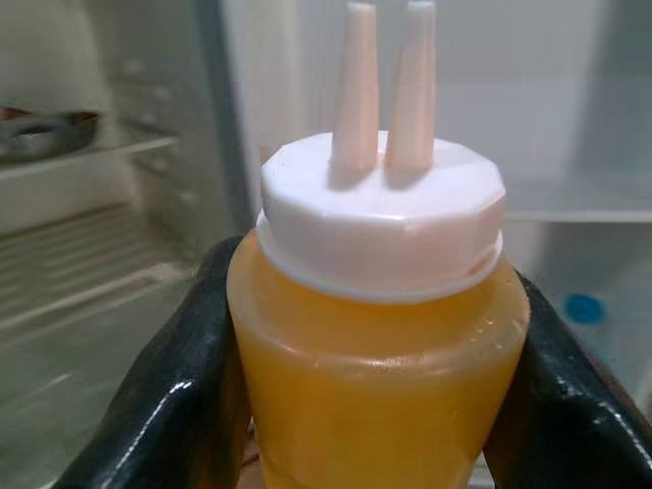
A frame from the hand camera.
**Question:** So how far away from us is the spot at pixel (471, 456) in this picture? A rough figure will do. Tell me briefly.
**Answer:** Roughly 66mm.

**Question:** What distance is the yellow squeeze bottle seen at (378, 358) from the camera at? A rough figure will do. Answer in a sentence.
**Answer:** The depth is 54mm.

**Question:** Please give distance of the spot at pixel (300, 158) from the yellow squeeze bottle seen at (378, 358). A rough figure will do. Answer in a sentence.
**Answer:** It comes to 33mm.

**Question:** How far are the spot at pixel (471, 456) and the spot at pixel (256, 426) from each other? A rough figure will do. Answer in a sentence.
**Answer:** It's about 36mm.

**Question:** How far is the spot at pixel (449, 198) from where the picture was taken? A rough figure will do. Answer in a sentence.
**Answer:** The camera is 55mm from the spot at pixel (449, 198).

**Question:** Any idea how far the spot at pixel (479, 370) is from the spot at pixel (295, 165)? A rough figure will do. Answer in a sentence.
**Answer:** I get 40mm.

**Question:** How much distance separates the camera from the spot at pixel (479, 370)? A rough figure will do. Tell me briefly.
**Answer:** Close to 56mm.

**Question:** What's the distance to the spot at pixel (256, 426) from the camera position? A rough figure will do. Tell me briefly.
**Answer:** 71mm.

